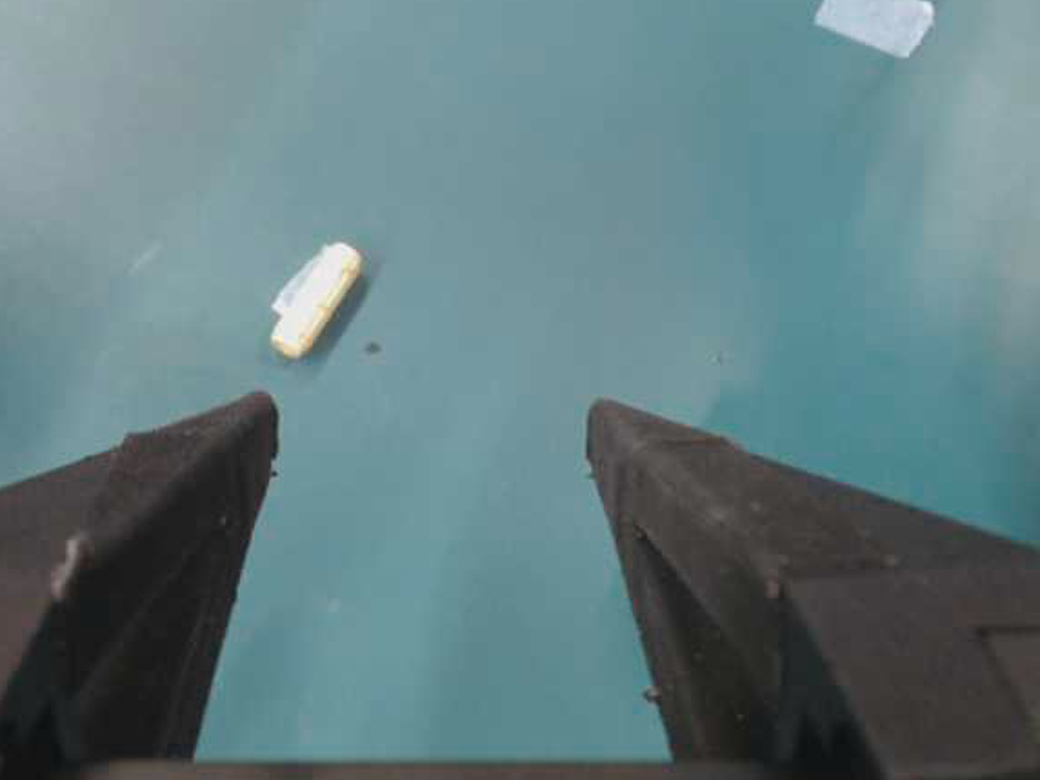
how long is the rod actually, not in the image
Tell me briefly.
0.027 m end to end.
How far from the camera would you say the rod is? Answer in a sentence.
The rod sits about 0.240 m away.
